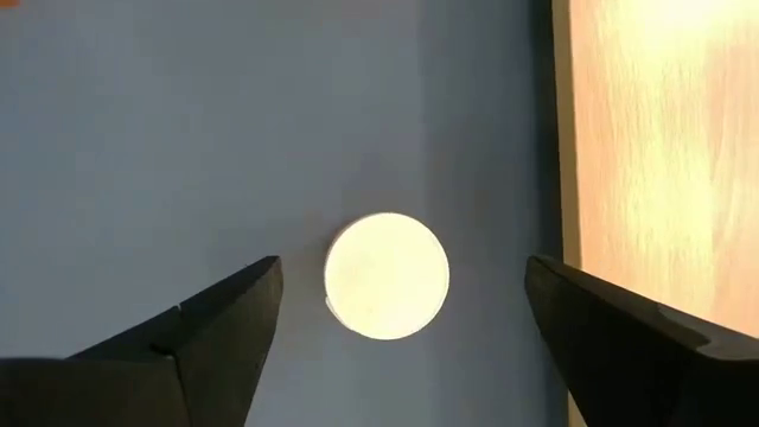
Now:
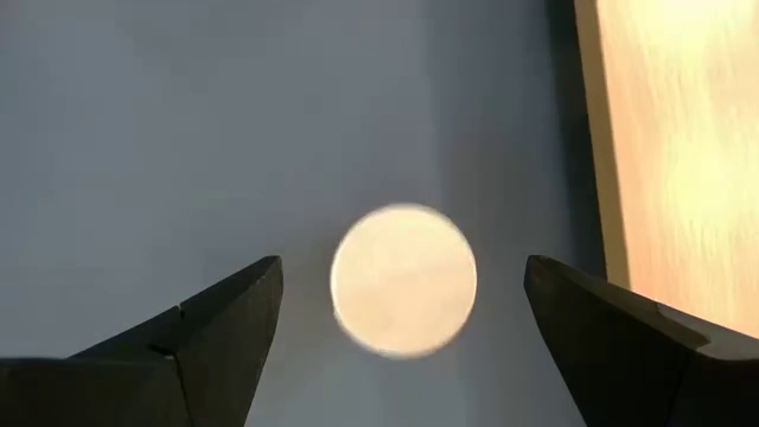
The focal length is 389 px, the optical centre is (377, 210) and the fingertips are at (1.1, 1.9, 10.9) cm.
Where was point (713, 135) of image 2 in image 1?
[661, 148]
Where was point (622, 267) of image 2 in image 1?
[576, 263]
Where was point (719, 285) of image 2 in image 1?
[657, 282]
